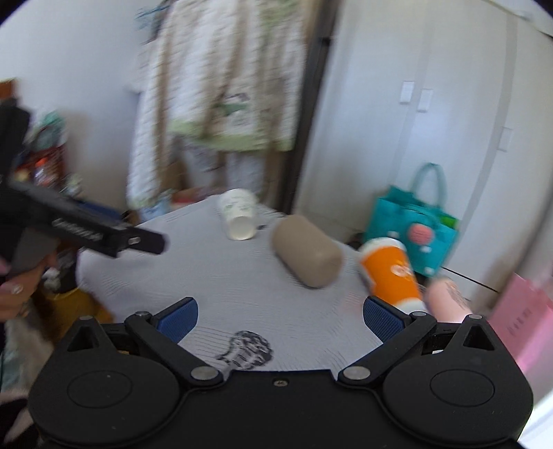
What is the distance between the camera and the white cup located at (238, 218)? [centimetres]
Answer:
43.2 centimetres
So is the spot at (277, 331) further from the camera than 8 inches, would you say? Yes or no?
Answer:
yes
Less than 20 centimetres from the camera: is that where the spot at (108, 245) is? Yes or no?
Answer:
yes
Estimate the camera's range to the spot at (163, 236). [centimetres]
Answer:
20.3 centimetres
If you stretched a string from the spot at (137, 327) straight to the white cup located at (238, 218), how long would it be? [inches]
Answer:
14.4 inches
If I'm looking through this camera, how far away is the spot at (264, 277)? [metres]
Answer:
0.384 metres
